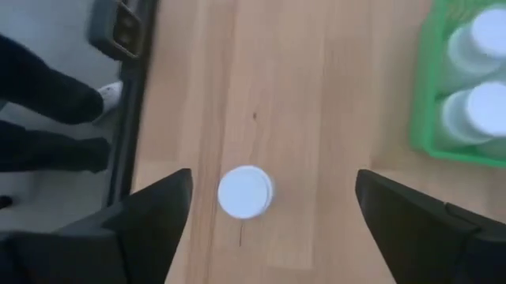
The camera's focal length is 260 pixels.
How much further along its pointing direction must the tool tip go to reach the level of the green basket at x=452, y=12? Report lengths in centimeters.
Roughly 16.7 cm.
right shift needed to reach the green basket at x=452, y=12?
yes
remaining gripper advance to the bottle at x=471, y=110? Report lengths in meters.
That'd be 0.071 m.
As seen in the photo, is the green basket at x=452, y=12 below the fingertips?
No.
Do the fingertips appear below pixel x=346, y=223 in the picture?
No.
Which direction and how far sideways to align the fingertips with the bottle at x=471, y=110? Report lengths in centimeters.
Close to 13.6 cm to the right.
